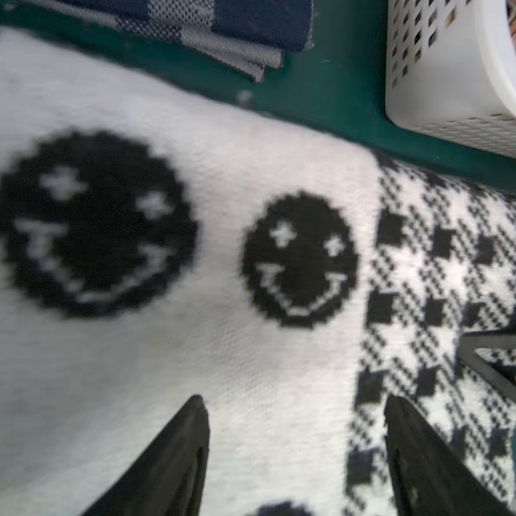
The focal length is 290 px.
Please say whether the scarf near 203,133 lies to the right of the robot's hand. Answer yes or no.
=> No.
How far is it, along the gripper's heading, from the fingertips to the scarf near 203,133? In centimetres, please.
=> Approx. 8.3 cm.
